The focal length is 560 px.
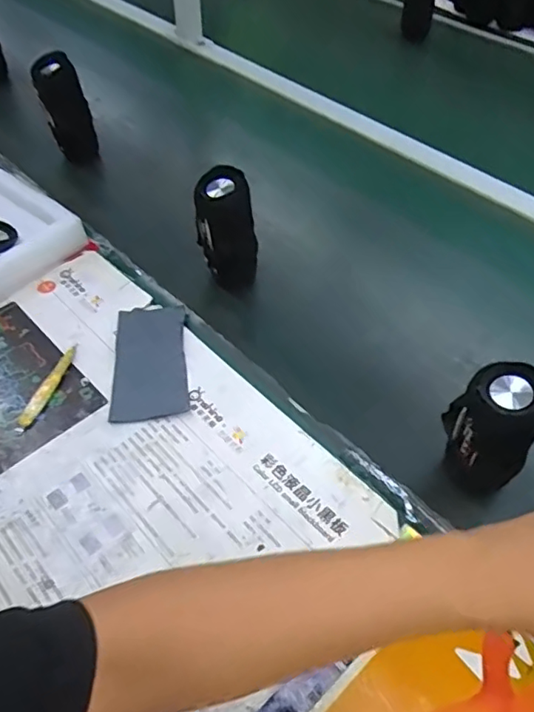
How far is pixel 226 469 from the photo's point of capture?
22.13 inches

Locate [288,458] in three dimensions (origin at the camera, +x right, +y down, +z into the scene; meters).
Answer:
(0.022, 0.103, 0.565)

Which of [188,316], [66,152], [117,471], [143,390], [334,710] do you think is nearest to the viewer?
[334,710]

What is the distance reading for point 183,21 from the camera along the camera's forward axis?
1.173 metres

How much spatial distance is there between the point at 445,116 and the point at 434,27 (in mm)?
207

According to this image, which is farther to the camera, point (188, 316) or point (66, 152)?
point (66, 152)

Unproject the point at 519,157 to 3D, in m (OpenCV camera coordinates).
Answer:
(0.646, -0.508, 1.433)

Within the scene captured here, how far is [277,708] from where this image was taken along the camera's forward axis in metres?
0.431

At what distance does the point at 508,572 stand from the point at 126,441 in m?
0.381

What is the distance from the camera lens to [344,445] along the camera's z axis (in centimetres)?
57.6

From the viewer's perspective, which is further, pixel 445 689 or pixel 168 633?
pixel 445 689

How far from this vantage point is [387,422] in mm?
838

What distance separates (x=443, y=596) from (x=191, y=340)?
412 mm

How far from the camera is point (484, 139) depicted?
56.34 inches

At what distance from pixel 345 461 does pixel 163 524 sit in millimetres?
187

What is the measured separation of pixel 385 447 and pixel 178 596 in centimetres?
53.7

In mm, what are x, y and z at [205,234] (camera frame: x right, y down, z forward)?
(-74, -148, 684)

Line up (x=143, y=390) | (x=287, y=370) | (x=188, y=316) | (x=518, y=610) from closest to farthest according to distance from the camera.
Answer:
(x=518, y=610), (x=143, y=390), (x=188, y=316), (x=287, y=370)

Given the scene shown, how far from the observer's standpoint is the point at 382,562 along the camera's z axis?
1.149 ft

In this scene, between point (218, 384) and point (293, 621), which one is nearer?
point (293, 621)

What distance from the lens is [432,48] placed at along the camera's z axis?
4.341 feet

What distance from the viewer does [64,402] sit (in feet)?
2.004

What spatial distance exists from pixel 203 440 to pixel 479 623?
0.318m
